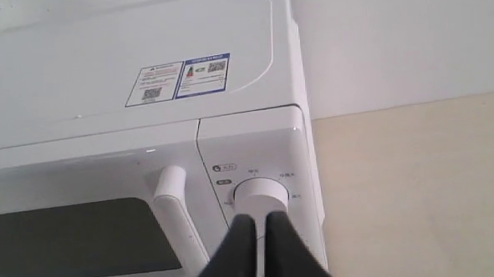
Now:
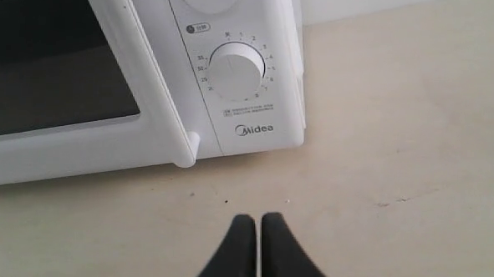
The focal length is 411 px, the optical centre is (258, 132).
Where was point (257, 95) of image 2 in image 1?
hidden
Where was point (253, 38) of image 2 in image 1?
hidden
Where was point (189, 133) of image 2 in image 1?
out of view
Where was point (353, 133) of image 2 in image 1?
[369, 271]
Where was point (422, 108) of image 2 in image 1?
[428, 246]
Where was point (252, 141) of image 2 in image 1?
out of view
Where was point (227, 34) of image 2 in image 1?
hidden
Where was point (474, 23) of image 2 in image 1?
[468, 139]
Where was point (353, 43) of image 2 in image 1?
[359, 151]
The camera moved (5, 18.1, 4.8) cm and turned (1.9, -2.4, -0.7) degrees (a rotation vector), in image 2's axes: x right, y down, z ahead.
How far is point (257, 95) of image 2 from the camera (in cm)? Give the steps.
In image 1: hidden, so can't triangulate
Depth by eye ≈ 36.0 cm
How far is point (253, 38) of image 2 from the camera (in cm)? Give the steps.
In image 1: hidden, so can't triangulate
Depth by eye ≈ 32.7 cm
